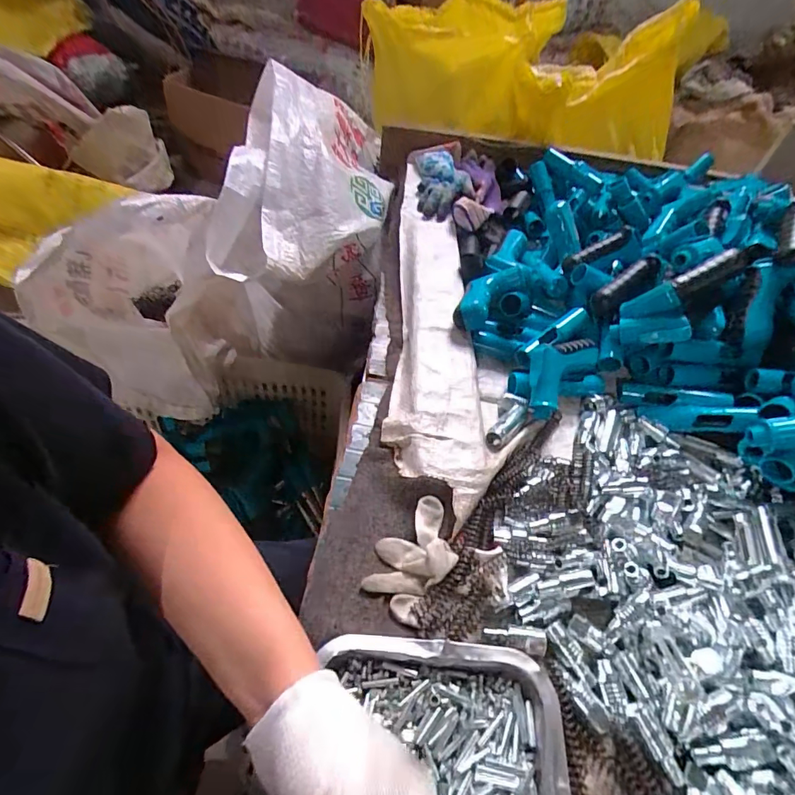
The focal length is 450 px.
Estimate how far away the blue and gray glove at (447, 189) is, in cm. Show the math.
Opposite edges: (442, 148), (442, 221)
Real size ≈ 13.1 cm
Size in the image = 221 − 148 = 73 px
Depth = focal length × real size ÷ size in the image = 450 × 13.1 ÷ 73 = 80.8 cm
